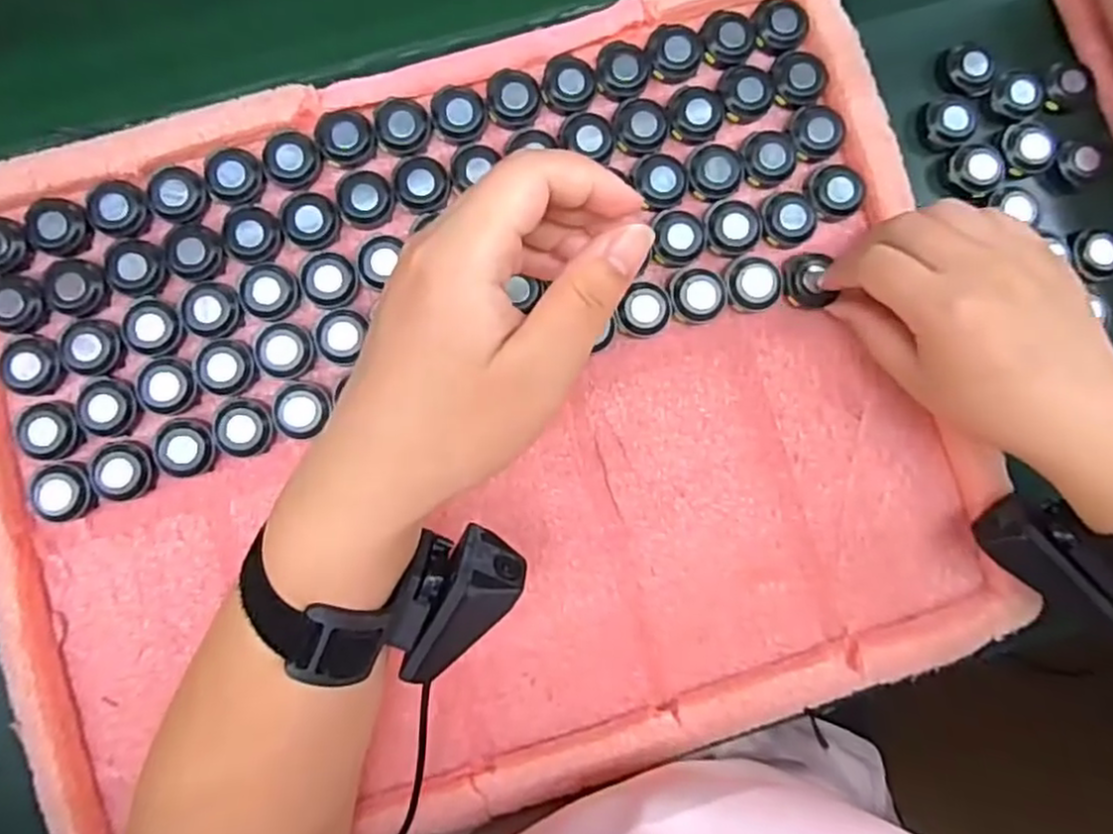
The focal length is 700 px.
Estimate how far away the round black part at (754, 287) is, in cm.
37.3
